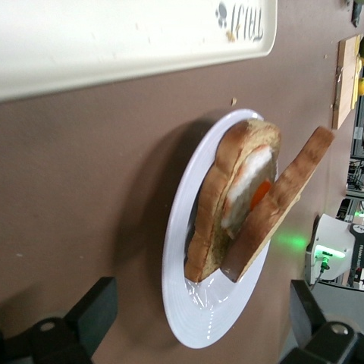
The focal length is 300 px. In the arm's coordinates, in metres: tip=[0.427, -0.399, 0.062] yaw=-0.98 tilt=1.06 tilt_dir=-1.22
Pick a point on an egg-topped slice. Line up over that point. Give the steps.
Egg-topped slice: pixel (231, 197)
Going straight down, the gripper lands at: (118, 264)
Offset right in the image ≈ 0.082 m
Offset up in the image ≈ 0.029 m
Image right, in the arm's axes = (cos(yaw), sin(yaw)) = (cos(-0.98), sin(-0.98)) = (0.557, -0.830)
Image up, in the arm's axes = (-sin(yaw), cos(yaw)) = (0.830, 0.557)
Move = offset right × image right + offset up × image up = 0.082 × (0.557, -0.830) + 0.029 × (0.830, 0.557) = (0.070, -0.052) m
Goal = tip + move = (0.427, -0.399) + (0.070, -0.052) = (0.497, -0.451) m
Length of the move = √(0.070² + (-0.052)²) = 0.087 m
Lined up already (within 0.02 m)? 0.087 ≥ 0.02, so no
